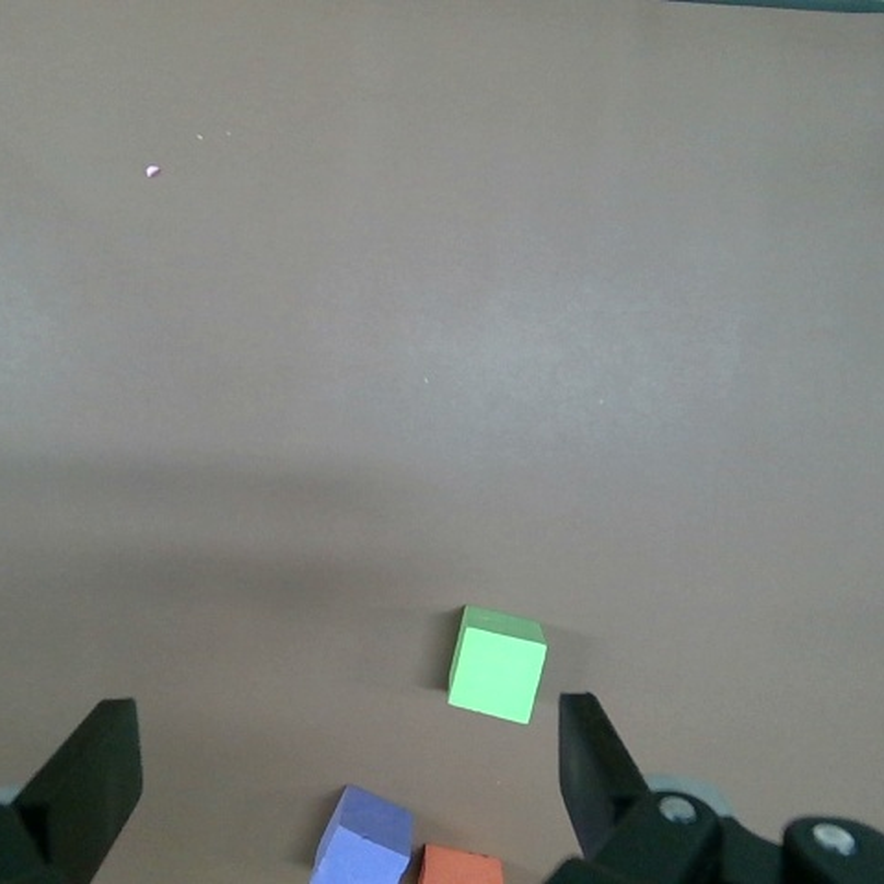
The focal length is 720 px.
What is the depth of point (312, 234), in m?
0.556
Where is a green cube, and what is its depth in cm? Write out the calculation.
Location: (498, 658)
Opposite edges: (485, 713), (509, 616)
Size in pixels = sqrt((509 - 485)**2 + (713 - 616)**2) = 100 px
Actual size ~ 7.3 cm
Depth = focal length * actual size / size in pixels = 720 * 7.3 / 100 = 52.6 cm
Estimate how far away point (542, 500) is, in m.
0.561
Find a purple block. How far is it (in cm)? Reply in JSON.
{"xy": [363, 848], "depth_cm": 52.0}
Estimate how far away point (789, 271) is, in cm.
54.5
